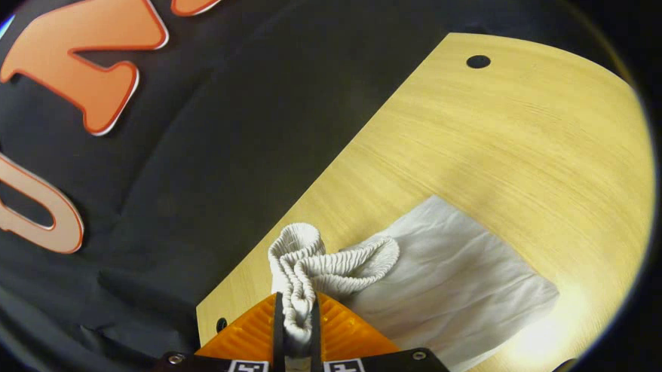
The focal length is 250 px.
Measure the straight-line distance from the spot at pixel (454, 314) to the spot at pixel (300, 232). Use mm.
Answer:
169 mm.
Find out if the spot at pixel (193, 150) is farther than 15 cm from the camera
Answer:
Yep.
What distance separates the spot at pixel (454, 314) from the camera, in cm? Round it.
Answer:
17 cm.
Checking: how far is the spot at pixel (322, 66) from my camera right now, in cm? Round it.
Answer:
36 cm.
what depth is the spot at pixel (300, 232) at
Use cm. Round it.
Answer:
17 cm.
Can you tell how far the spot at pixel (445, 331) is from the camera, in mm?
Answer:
161 mm.
